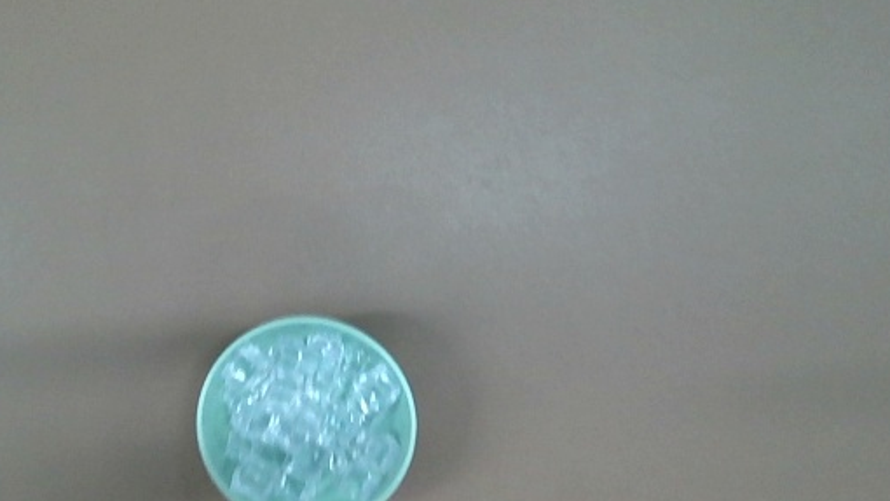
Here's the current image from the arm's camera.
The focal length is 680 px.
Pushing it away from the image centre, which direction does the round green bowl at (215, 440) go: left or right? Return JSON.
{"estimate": "left"}
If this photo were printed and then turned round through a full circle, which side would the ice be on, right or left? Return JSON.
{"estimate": "left"}
